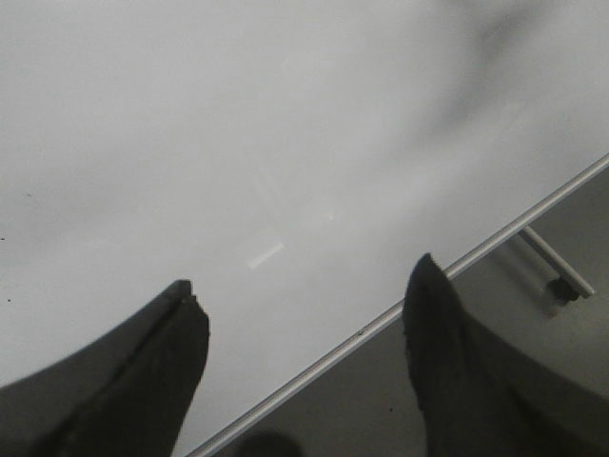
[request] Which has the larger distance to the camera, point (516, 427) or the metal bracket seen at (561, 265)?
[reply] The metal bracket seen at (561, 265) sits farther back.
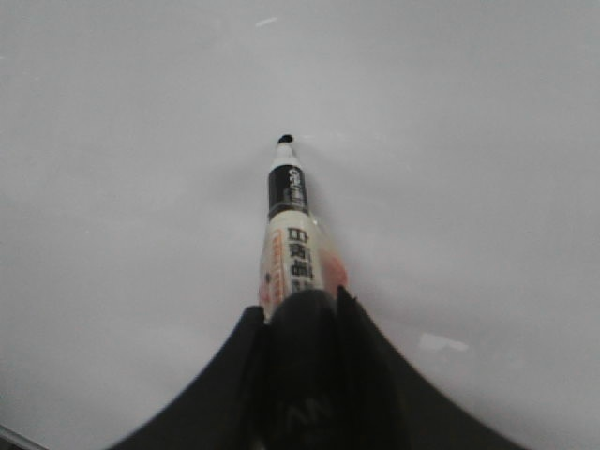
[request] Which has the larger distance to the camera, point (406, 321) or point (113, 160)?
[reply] Point (113, 160) sits farther back.
